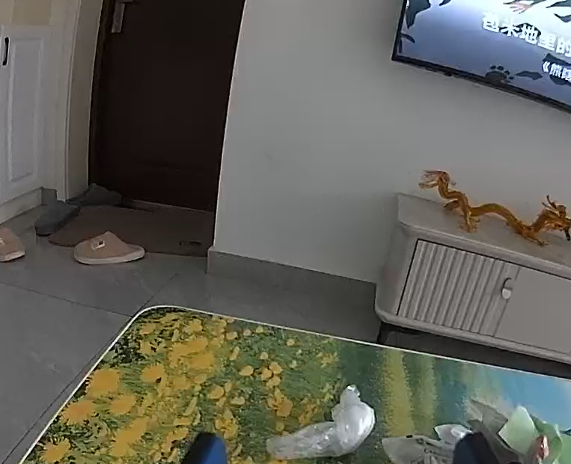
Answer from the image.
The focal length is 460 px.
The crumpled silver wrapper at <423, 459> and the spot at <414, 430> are 0.07 m apart.
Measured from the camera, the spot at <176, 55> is 2.05 m away.
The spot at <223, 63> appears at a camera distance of 1.99 m.
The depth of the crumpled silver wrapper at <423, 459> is 0.30 m.
